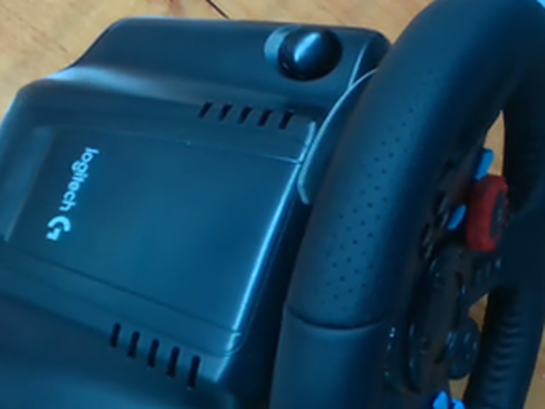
Question: Quick one: depth of pixel (81, 294)?
Answer: approximately 369 mm

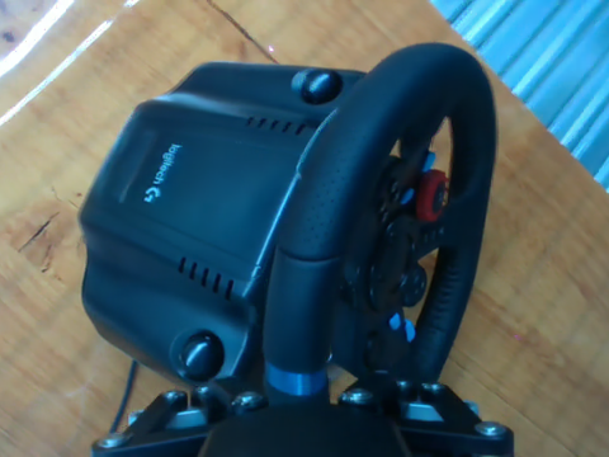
Question: Quick one: depth of pixel (377, 53)?
Answer: approximately 569 mm

